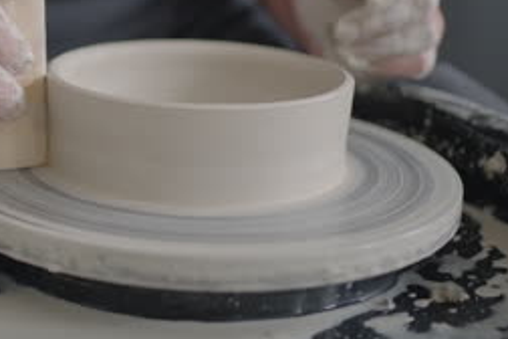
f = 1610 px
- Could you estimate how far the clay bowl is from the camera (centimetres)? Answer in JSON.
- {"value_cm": 98.8}
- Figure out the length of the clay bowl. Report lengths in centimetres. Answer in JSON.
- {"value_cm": 18.9}
